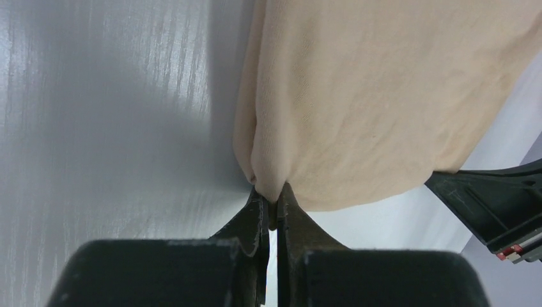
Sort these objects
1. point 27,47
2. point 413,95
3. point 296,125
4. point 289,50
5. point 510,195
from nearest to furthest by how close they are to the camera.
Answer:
point 27,47, point 289,50, point 296,125, point 413,95, point 510,195

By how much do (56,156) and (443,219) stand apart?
1.571 feet

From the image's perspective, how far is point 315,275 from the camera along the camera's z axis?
0.03 m

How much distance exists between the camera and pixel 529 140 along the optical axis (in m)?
0.55

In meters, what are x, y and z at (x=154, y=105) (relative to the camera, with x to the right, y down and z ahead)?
(-0.044, -0.019, 0.100)

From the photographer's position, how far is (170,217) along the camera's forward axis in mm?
126

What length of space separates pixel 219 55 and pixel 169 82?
0.071 ft

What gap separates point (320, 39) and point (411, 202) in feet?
0.81

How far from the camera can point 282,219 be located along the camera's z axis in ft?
0.31

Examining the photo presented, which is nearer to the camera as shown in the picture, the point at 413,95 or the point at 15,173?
the point at 15,173

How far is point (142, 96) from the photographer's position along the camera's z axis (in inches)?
3.79

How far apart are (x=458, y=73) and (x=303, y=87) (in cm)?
14.6

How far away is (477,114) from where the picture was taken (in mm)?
249

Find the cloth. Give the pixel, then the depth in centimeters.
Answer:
(358, 96), 15.9 centimeters

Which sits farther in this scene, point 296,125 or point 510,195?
point 510,195

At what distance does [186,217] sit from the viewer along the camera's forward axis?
0.431 ft

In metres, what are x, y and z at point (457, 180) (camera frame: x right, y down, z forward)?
(0.173, 0.023, 0.262)

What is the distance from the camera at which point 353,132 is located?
0.554 feet
